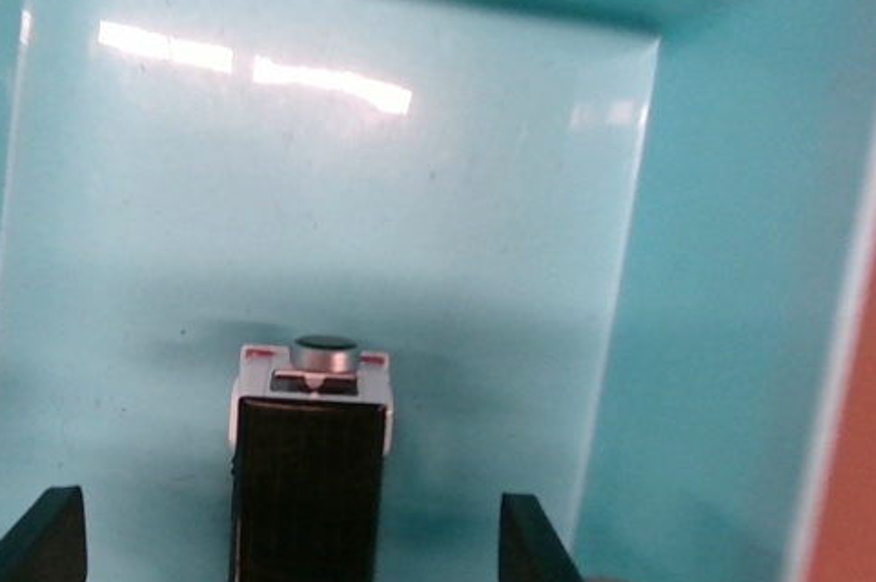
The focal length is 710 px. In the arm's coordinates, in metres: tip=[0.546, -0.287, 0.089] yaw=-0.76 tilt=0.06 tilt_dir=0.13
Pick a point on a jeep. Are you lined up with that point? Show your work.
Jeep: pixel (306, 513)
Going straight down, the gripper lands at: (300, 456)
Offset right in the picture ≈ 0.002 m
Offset up in the picture ≈ -0.018 m
Picture right, in the arm's axes = (cos(yaw), sin(yaw)) = (cos(-0.76), sin(-0.76)) = (0.725, -0.689)
Picture up, in the arm's axes = (-sin(yaw), cos(yaw)) = (0.689, 0.725)
Move = offset right × picture right + offset up × picture up = 0.002 × (0.725, -0.689) + (-0.018) × (0.689, 0.725) = (-0.011, -0.014) m
New position = tip + move = (0.546, -0.287) + (-0.011, -0.014) = (0.535, -0.301) m
Length of the move = √((-0.011)² + (-0.014)²) = 0.018 m
Lined up (within 0.02 m)? 0.018 < 0.02, so yes
